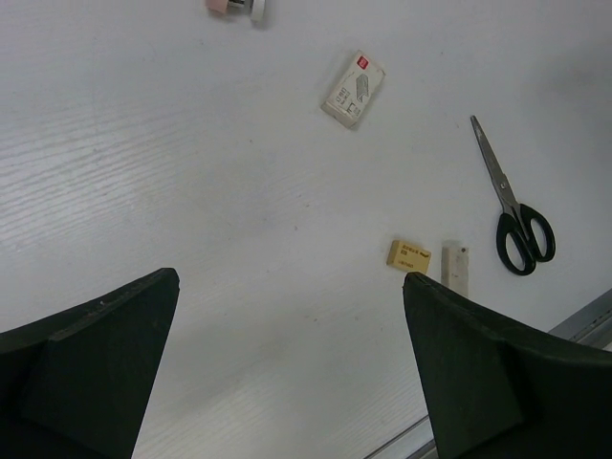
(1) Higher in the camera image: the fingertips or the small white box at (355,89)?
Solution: In the camera image, the small white box at (355,89) appears higher than the fingertips.
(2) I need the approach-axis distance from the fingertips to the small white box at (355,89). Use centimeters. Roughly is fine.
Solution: 19 centimeters.
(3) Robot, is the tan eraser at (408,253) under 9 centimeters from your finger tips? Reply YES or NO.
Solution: NO.
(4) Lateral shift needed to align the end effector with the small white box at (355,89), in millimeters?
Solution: About 46 millimeters right, I think.
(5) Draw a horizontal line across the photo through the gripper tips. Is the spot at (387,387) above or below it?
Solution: The spot at (387,387) appears below the gripper tips in the photo.
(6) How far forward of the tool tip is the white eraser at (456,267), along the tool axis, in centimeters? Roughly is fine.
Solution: Approximately 10 centimeters.
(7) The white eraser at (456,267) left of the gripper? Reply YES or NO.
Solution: NO.
